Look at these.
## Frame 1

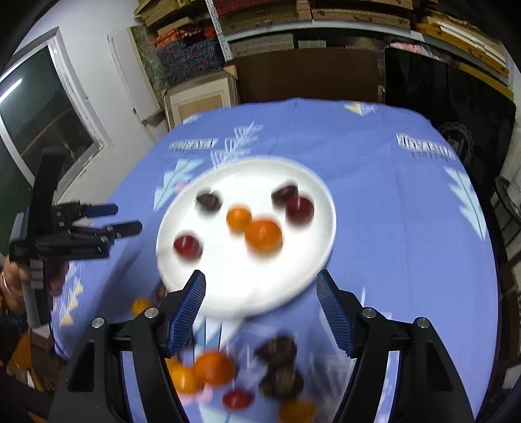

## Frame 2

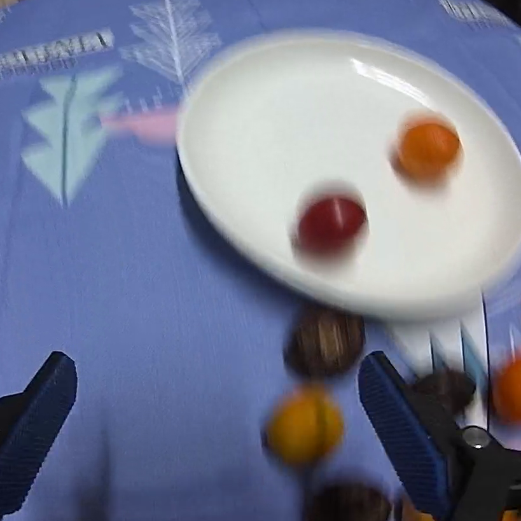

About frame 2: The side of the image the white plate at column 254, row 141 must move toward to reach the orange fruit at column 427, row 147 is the right.
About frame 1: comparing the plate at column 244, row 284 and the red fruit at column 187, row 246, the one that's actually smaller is the red fruit.
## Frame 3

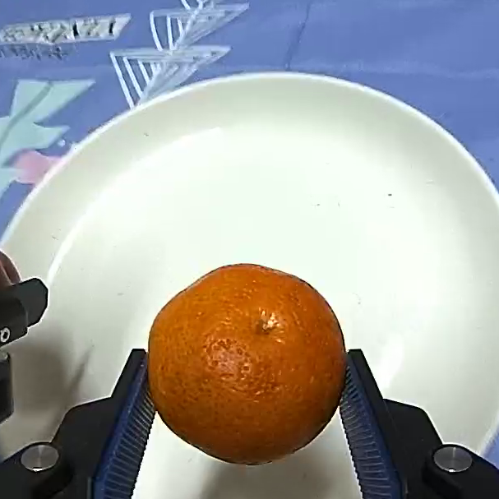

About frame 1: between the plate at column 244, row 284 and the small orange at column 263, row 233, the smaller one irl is the small orange.
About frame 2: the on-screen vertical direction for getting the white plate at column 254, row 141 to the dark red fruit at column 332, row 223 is down
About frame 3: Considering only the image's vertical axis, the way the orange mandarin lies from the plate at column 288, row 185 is down.
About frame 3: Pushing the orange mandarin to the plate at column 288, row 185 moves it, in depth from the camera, farther
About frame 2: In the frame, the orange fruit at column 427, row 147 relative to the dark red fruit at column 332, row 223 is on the right.
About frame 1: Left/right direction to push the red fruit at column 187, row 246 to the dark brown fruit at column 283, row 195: right.
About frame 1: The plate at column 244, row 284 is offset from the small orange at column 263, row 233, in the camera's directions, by 22 mm to the left, 62 mm down and 7 mm forward.
